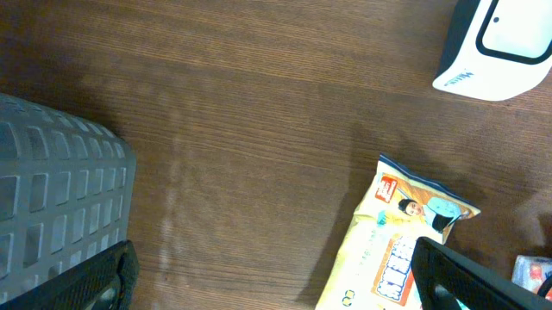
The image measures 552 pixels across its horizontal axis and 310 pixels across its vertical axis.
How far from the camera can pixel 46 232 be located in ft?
0.63

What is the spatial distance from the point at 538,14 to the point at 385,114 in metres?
0.16

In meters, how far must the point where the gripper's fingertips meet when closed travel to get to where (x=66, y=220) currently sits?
0.20

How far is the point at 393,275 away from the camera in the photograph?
31.9 centimetres

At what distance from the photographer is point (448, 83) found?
12.66 inches

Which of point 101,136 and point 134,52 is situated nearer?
point 101,136

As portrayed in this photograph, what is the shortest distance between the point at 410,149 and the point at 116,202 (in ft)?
1.15

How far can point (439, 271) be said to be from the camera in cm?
8.0

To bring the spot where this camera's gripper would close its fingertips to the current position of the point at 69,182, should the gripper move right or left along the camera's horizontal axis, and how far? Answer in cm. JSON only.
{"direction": "left", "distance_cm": 15.9}

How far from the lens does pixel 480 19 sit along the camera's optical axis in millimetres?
270

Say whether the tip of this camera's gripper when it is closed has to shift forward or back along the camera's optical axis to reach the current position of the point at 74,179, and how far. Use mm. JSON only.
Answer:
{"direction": "forward", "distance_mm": 124}

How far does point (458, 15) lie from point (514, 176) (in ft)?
0.67

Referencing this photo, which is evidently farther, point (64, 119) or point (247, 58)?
point (247, 58)

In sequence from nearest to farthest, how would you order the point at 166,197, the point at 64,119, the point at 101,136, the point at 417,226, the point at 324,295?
the point at 64,119 < the point at 101,136 < the point at 417,226 < the point at 324,295 < the point at 166,197

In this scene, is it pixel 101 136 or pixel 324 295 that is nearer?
pixel 101 136

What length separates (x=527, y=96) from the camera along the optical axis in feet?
1.10

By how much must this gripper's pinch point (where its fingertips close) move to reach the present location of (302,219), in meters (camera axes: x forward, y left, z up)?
(0.253, -0.031, -0.045)

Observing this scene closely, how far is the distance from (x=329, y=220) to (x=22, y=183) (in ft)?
0.95

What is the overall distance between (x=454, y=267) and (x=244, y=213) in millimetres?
293

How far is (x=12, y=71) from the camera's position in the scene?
0.36 m

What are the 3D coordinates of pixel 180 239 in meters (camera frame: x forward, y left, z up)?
(0.355, 0.123, -0.107)

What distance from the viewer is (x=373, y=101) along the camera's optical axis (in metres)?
0.34

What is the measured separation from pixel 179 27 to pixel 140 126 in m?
0.14

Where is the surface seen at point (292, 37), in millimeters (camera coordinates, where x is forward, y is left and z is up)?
(348, -19, 148)

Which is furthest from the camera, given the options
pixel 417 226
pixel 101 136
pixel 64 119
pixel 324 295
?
pixel 324 295

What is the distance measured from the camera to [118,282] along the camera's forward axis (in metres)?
0.09

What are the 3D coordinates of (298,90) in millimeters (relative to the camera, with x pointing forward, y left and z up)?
(348, -26, 81)
